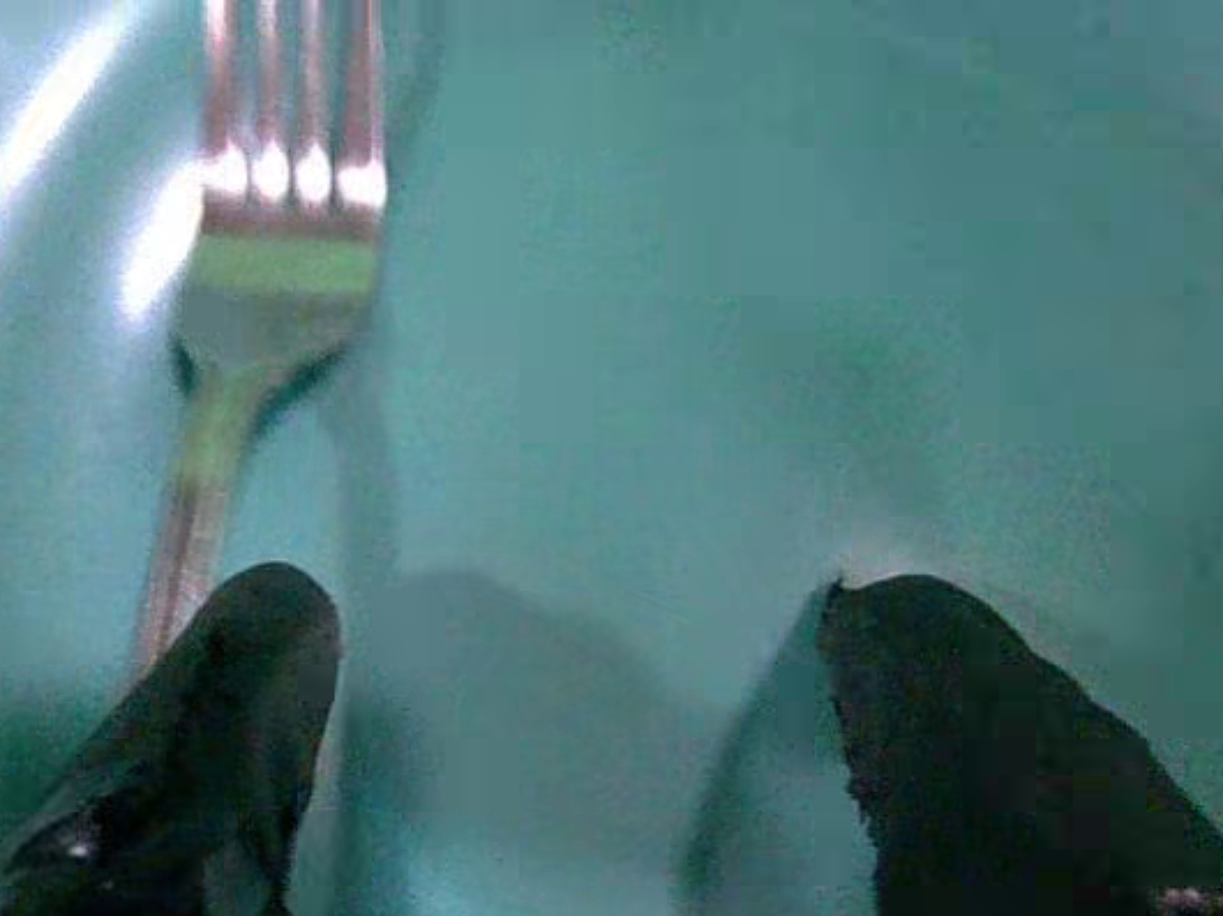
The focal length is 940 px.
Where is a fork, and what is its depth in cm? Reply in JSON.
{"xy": [280, 275], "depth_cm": 10.8}
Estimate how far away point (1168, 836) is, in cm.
6.2
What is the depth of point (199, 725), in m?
0.072
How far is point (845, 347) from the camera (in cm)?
11.0
